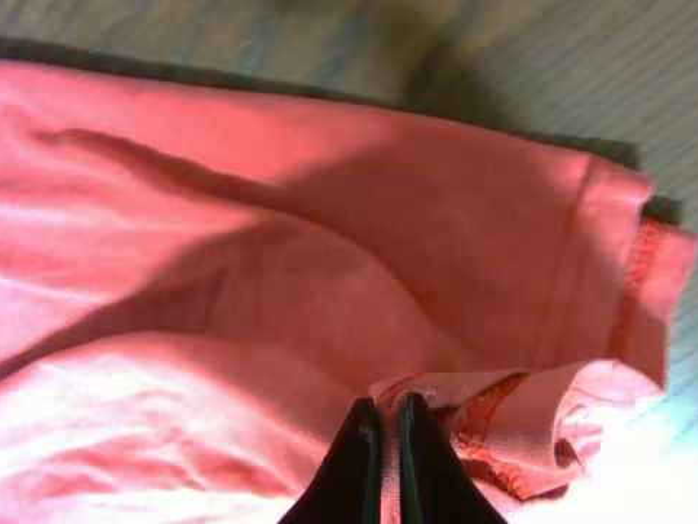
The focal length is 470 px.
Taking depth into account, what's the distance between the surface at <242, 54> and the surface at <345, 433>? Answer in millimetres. 115 millimetres
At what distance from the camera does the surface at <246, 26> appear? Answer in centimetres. 13.9 centimetres
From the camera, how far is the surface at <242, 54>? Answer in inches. 5.6 inches
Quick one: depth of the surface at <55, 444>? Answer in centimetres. 21.7 centimetres
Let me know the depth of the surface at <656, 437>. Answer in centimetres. 18.1 centimetres
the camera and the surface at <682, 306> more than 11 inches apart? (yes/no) No
